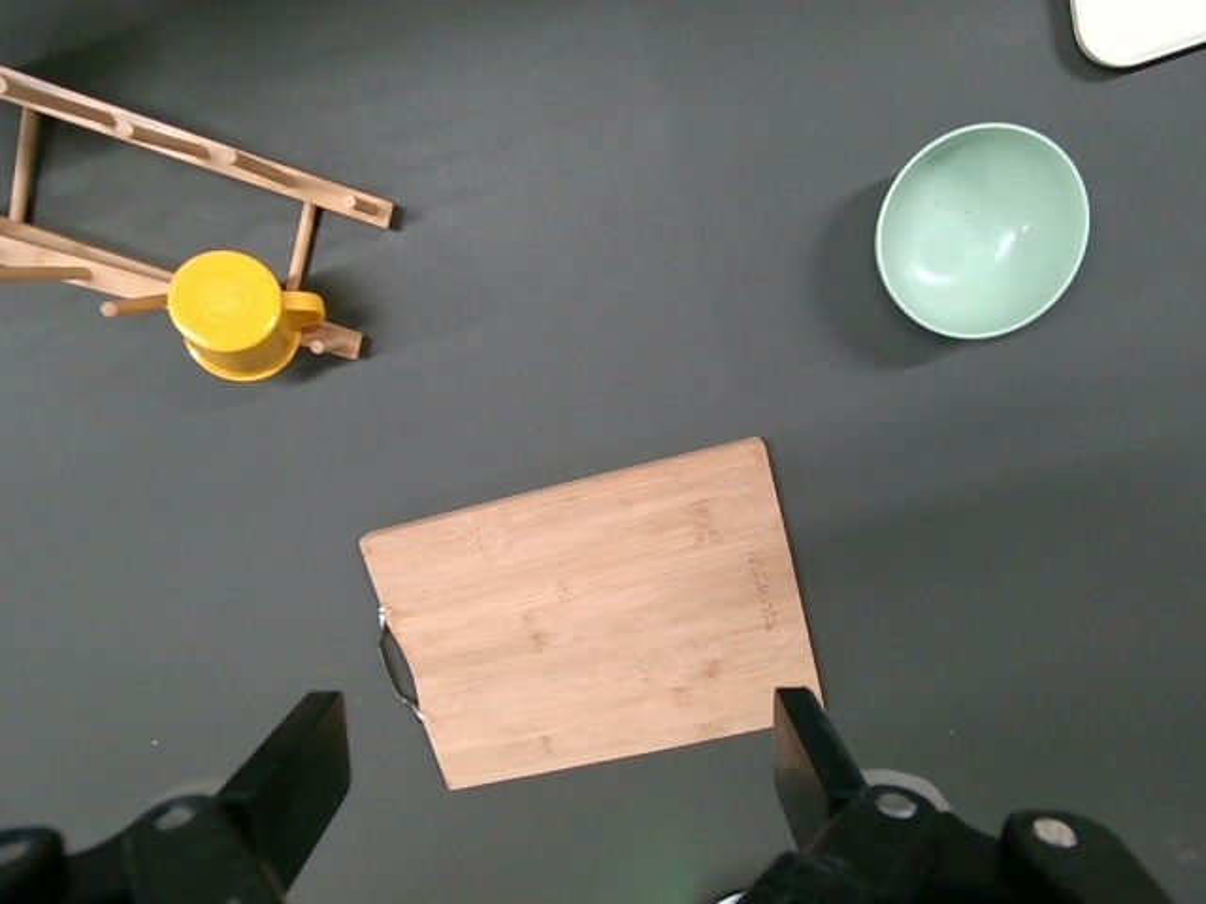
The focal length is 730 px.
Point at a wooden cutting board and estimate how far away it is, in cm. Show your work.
Position in the image: (609, 616)
Edge pixels: (411, 667), (794, 574)
Apparent size = √((794 - 411)² + (667 - 574)²) = 394 px
Real size ≈ 32.4 cm
Distance = focal length × real size / apparent size = 730 × 32.4 / 394 = 60.0 cm
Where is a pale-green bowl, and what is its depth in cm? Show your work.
Position in the image: (982, 230)
Edge pixels: (982, 125), (982, 338)
Apparent size = 338 - 125 = 213 px
Real size ≈ 13.6 cm
Distance = focal length × real size / apparent size = 730 × 13.6 / 213 = 46.6 cm
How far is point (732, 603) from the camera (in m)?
0.577
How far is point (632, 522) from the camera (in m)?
0.568
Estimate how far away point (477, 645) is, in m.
0.603
